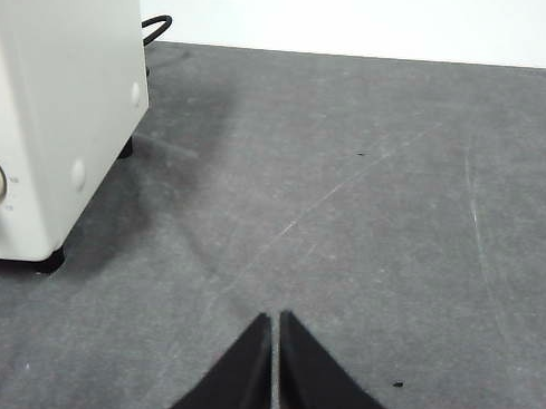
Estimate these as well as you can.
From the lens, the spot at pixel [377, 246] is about 0.334 m away.
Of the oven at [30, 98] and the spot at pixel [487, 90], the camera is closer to the oven at [30, 98].
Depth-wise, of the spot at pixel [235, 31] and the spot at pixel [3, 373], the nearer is the spot at pixel [3, 373].
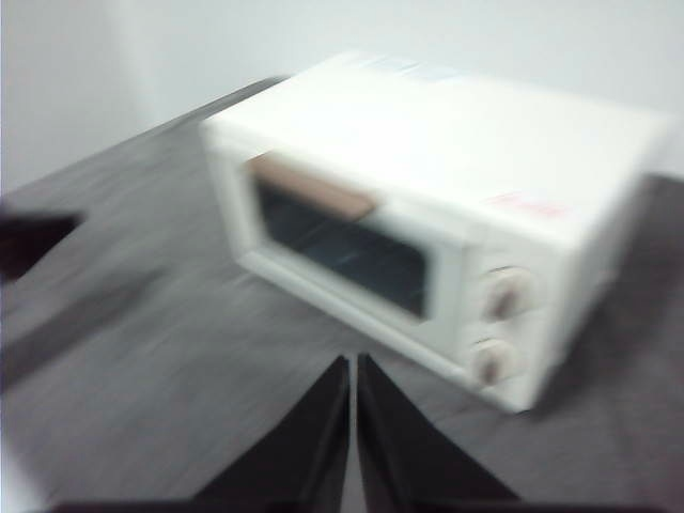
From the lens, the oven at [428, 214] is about 0.353 m away.
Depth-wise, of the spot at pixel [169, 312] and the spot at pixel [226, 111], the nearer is the spot at pixel [226, 111].
